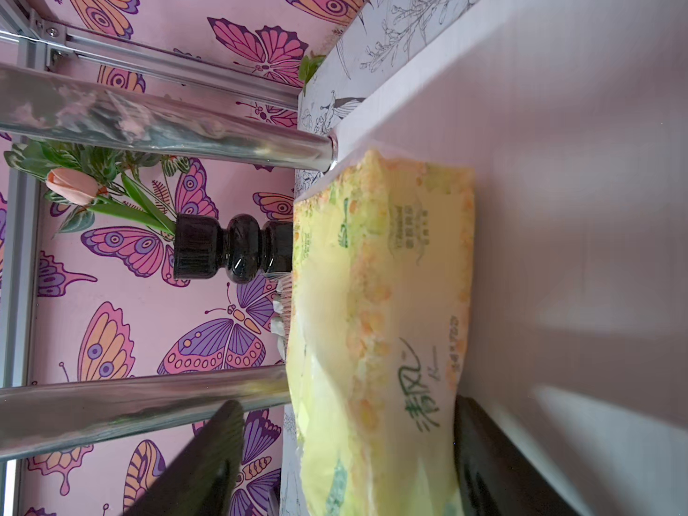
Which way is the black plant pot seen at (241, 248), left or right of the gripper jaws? Left.
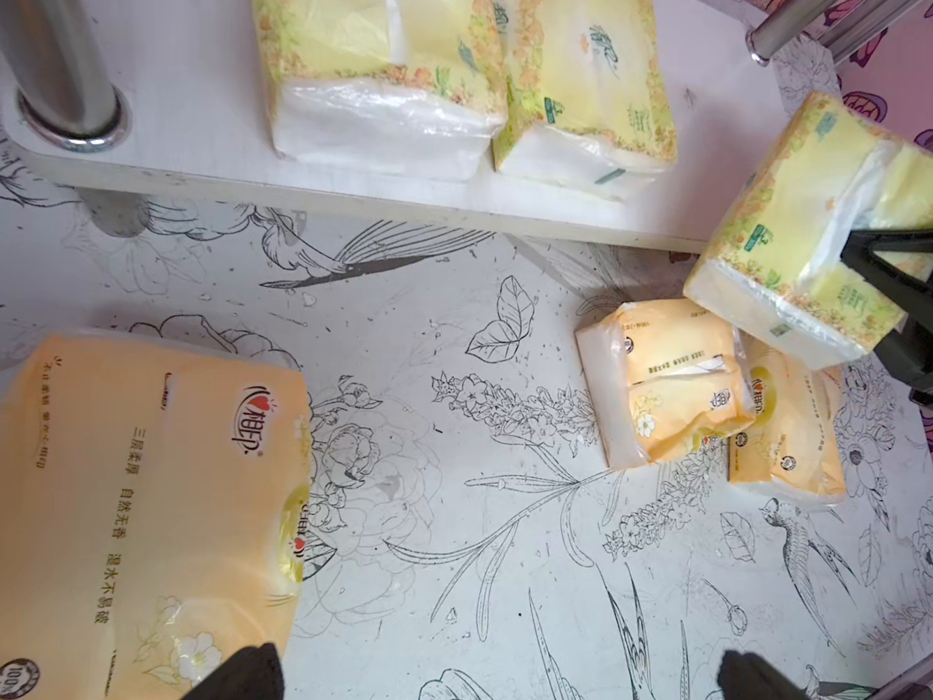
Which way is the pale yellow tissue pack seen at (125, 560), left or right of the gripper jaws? Left.
